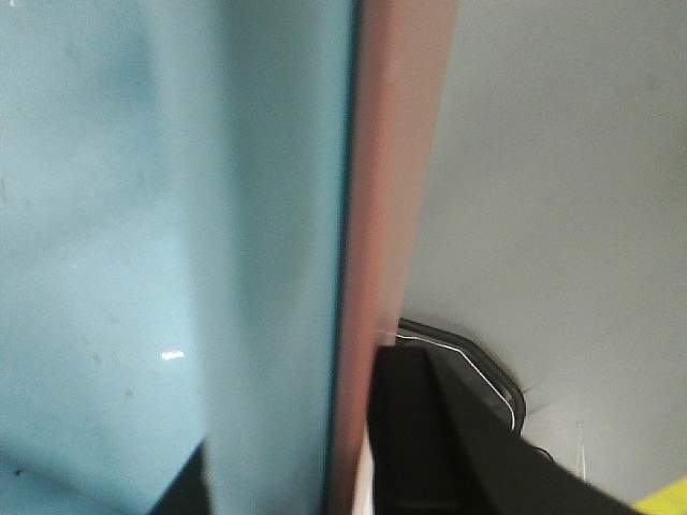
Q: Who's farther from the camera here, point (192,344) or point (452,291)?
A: Point (452,291).
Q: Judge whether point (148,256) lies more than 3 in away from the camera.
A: Yes.
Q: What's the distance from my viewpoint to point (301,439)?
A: 3.4 in.
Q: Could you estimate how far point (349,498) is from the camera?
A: 3.8 in.
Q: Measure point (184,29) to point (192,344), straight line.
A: 4.1 in.
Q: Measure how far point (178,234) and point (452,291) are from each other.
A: 32.9 in.
